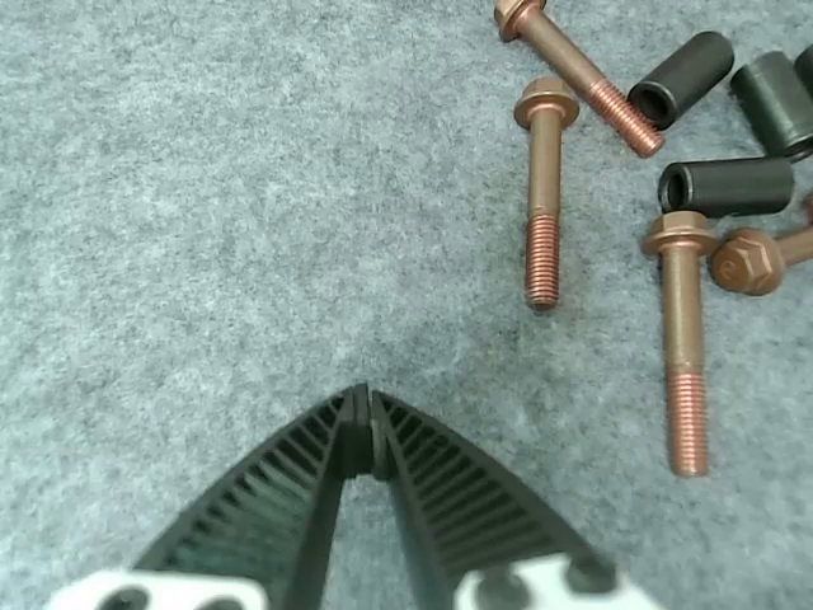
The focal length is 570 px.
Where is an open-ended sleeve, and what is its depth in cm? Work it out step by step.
Location: (727, 187)
Edge pixels: (724, 160), (728, 215)
Size in the image = √((728 - 724)² + (215 - 160)²) = 55 px
Actual size ≈ 1.6 cm
Distance = focal length × actual size / size in the image = 570 × 1.6 / 55 = 16.6 cm
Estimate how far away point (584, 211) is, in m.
0.185
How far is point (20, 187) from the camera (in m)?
0.179
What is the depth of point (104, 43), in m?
0.200
